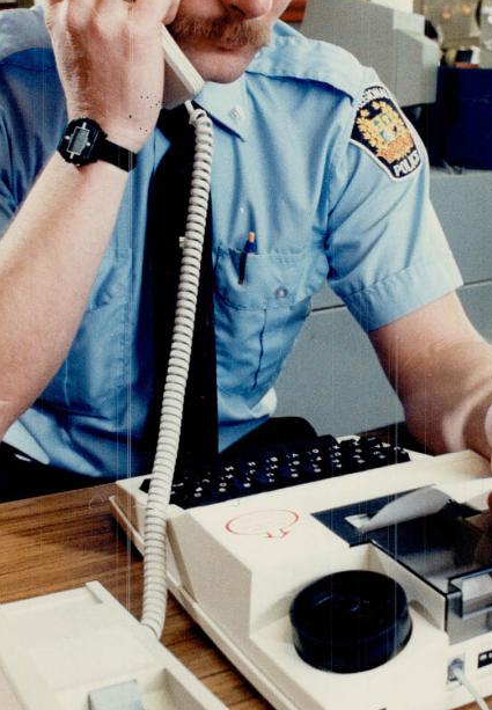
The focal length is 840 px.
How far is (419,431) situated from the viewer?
883 millimetres

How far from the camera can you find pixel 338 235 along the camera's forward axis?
3.50 ft

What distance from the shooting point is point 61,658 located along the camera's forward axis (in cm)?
47

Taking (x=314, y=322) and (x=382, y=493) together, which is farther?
(x=314, y=322)

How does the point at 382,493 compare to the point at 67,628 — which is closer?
the point at 67,628

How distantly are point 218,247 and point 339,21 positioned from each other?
145 centimetres

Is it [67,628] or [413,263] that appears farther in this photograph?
[413,263]

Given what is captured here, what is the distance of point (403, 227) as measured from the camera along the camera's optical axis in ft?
3.42

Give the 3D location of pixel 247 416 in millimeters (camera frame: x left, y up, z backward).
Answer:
(-2, -78, -1103)

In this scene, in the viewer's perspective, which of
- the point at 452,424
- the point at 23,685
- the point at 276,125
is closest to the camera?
the point at 23,685

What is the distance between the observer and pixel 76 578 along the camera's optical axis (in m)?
0.66

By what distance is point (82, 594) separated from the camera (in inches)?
21.6

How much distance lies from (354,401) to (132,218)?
1.31 metres

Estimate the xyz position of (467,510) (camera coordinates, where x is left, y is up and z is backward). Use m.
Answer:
(-0.16, -0.11, -0.63)

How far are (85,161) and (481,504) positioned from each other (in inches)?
16.5

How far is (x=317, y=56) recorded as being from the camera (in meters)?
1.04

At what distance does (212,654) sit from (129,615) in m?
0.08

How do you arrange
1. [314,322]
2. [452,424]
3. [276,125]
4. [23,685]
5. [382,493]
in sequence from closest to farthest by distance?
[23,685]
[382,493]
[452,424]
[276,125]
[314,322]

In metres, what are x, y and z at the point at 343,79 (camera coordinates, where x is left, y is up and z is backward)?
(-0.12, 0.35, -1.03)

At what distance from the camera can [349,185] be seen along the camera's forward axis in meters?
1.05

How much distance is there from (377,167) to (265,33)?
236mm

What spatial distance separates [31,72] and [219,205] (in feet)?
0.85

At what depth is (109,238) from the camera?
72 centimetres
